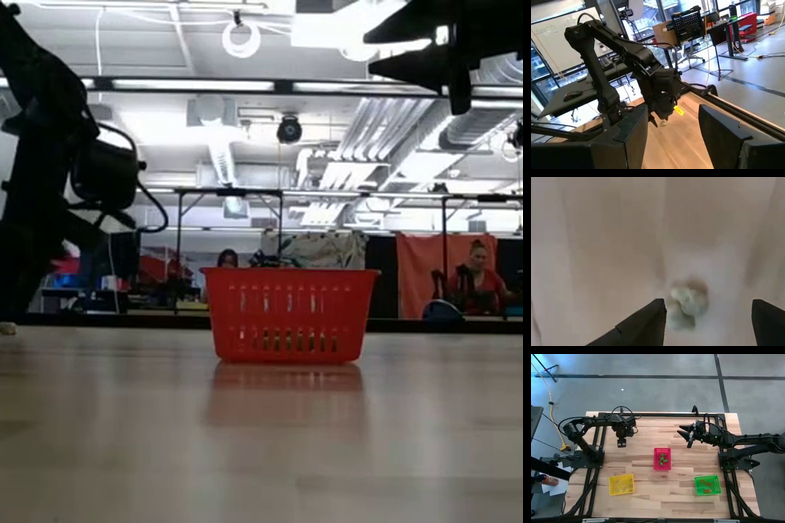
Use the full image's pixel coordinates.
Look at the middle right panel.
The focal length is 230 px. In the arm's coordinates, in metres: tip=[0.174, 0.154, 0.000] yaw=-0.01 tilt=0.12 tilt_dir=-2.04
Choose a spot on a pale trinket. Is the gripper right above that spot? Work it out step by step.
Pale trinket: at (689, 300)
Spot straight below the gripper: (711, 296)
Offset right in the picture ≈ -0.012 m
Offset up in the picture ≈ -0.002 m
Picture right, in the arm's axes = (cos(yaw), sin(yaw)) = (cos(-0.01), sin(-0.01)) = (1.000, -0.010)
Picture up, in the arm's axes = (-sin(yaw), cos(yaw)) = (0.010, 1.000)
Move = offset right · picture right + offset up · picture up = -0.012 · (1.000, -0.010) + (-0.002) · (0.010, 1.000) = (-0.012, -0.002) m
New position = tip + move = (0.174, 0.154) + (-0.012, -0.002) = (0.162, 0.152) m
Length of the move = √((-0.012)² + (-0.002)²) = 0.012 m
Lined up (within 0.02 m)? 0.012 < 0.02, so yes
